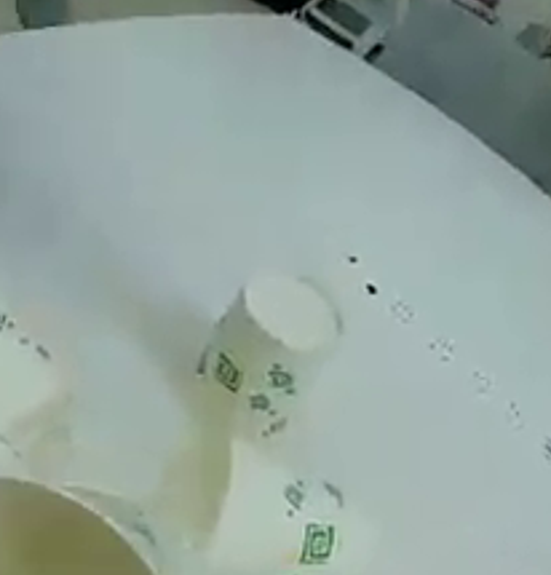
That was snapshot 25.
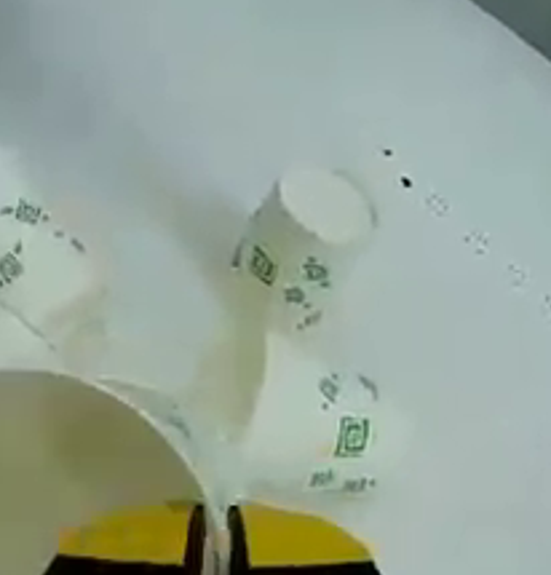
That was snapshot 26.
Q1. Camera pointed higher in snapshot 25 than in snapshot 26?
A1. yes

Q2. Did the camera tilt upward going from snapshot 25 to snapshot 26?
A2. no

